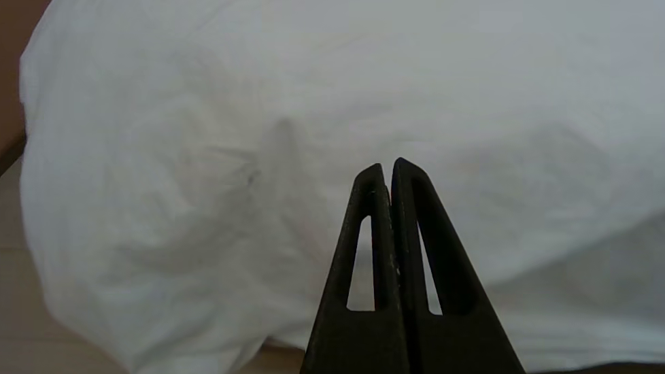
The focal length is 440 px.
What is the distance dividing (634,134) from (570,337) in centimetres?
27.9

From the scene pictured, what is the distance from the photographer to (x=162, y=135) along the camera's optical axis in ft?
1.04

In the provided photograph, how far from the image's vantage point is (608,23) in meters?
0.28

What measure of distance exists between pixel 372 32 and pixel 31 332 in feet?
3.02

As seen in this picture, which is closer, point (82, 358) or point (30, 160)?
point (30, 160)

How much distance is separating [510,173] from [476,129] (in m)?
0.03

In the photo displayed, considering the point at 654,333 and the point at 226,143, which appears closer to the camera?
the point at 226,143

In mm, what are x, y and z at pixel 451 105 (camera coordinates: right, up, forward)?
(72, 49, 265)

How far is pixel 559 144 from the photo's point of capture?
0.26 m

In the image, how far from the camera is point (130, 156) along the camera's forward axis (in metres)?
0.33

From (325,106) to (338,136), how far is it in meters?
0.02

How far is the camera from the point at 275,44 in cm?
28.9

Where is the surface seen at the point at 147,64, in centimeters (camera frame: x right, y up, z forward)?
(-13.3, 8.8, 32.5)

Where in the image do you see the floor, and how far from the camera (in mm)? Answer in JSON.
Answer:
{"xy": [41, 358], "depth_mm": 826}

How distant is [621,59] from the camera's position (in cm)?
26.7

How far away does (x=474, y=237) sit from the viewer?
279 millimetres

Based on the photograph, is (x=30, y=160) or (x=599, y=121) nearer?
(x=599, y=121)

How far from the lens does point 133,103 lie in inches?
12.94
